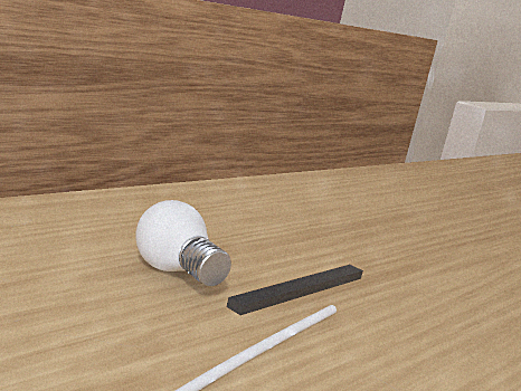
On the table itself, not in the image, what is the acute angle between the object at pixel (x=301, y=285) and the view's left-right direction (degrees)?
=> 49 deg
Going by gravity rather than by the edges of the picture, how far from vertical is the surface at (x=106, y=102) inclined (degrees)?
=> 0 deg
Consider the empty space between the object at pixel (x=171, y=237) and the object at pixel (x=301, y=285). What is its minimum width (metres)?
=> 0.010 meters
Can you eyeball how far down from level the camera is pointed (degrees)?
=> 16 deg
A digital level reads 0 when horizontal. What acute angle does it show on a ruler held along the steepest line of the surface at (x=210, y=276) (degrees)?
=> 90 deg
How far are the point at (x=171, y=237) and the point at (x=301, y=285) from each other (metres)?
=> 0.102 meters
